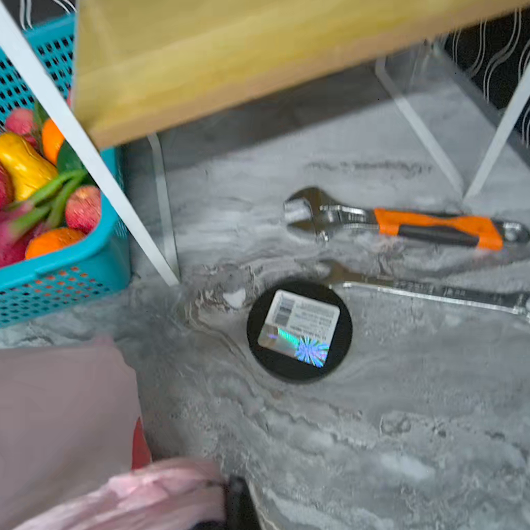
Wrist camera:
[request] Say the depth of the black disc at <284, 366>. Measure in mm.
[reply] ~263mm
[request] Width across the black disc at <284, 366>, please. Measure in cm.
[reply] ~8.1cm
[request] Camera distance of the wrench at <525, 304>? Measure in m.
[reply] ~0.263m
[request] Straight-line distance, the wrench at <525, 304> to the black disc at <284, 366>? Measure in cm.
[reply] ~19.0cm
